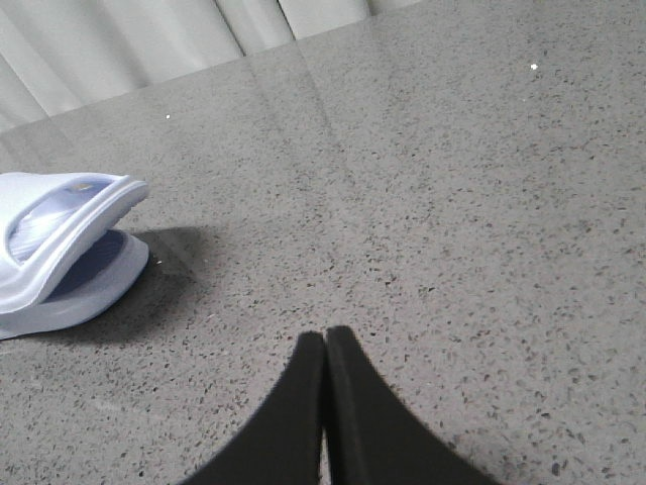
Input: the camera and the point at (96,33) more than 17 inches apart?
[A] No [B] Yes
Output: [B]
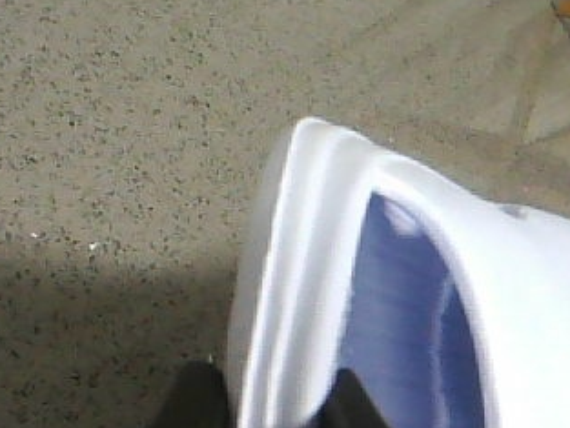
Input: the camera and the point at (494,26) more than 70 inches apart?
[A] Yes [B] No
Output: [B]
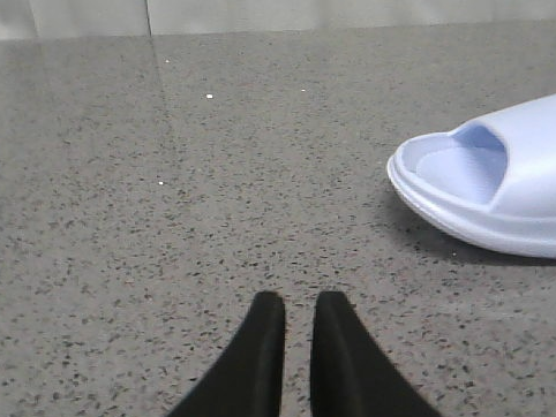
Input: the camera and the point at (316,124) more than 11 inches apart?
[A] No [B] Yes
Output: [B]
